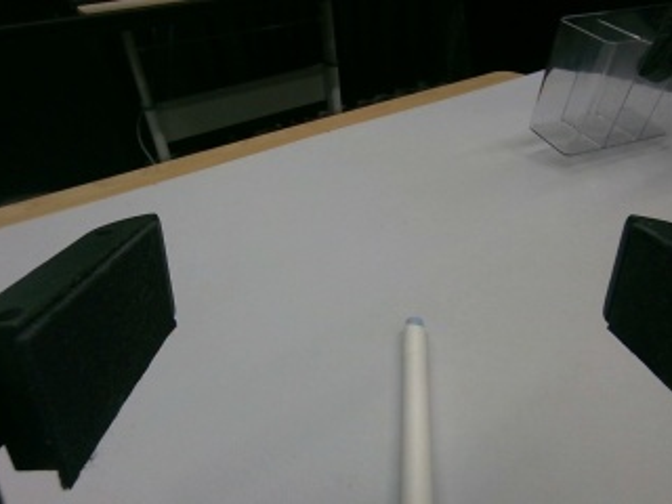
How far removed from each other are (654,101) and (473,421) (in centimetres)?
37.2

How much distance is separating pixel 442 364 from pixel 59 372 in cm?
21.3

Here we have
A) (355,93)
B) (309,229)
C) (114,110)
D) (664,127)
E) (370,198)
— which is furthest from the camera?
(355,93)

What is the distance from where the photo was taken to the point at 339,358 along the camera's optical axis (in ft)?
0.85

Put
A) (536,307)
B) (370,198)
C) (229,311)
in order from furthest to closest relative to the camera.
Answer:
(370,198)
(229,311)
(536,307)

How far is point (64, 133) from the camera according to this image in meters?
1.91

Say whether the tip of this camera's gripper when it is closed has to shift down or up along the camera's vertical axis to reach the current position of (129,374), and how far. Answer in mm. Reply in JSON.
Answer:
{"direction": "down", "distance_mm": 25}

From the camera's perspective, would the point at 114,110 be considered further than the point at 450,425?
Yes

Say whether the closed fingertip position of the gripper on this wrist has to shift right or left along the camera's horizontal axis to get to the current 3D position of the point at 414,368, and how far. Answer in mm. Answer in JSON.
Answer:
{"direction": "right", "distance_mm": 31}

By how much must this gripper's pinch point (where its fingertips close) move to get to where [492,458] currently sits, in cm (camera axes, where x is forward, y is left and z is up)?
(9.3, -6.1, -9.7)

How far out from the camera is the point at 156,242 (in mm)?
86

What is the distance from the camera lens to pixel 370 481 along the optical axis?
7.81 inches

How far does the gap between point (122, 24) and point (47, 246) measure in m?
0.97

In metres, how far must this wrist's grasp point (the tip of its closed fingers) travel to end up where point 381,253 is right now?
0.23

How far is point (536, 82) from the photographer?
2.091 feet

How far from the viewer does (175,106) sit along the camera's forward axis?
175.3cm

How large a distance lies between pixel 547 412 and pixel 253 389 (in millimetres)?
151

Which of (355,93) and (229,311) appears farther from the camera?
(355,93)

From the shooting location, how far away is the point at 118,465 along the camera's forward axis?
21.9 centimetres

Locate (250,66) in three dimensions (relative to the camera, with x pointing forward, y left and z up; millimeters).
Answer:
(2152, 396, 872)

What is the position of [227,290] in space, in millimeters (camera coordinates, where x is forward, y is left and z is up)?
(320, 75, -27)

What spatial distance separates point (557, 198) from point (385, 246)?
0.519ft

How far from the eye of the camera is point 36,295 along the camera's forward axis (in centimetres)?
6.3

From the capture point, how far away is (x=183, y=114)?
1778 millimetres

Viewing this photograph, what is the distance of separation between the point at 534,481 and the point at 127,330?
18.5cm

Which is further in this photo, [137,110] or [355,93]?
[355,93]

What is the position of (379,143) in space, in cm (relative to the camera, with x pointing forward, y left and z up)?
(50.0, -4.8, 11.9)
